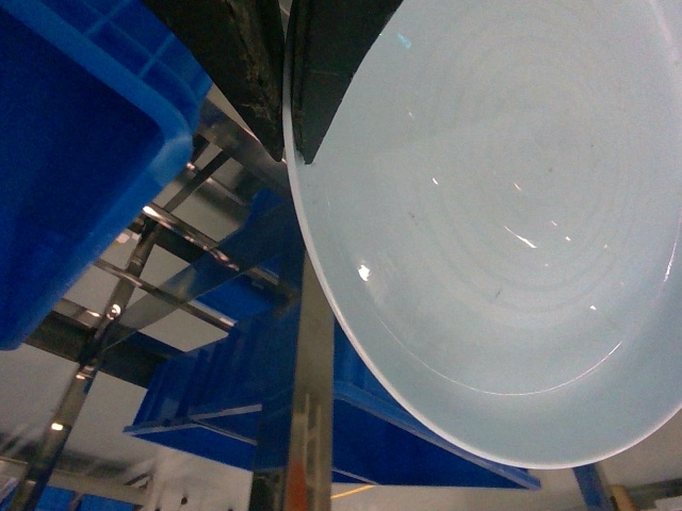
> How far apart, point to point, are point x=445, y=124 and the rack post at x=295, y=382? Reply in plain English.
Approximately 23.0 cm.
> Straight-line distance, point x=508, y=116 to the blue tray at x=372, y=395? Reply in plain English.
Straight line: 41.8 cm.
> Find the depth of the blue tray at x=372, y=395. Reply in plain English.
The depth is 48.8 cm.
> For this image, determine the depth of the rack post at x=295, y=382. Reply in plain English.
The rack post at x=295, y=382 sits about 30.0 cm away.
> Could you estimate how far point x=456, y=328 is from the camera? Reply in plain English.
Around 12.1 cm.
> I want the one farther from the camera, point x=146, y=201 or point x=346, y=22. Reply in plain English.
Point x=146, y=201 is the more distant one.
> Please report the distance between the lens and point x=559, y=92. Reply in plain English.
13.3 cm or so.
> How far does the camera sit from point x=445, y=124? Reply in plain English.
About 12.0 cm.
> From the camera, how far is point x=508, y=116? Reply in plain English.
Close to 12.7 cm.
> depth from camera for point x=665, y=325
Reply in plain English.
About 13.7 cm.
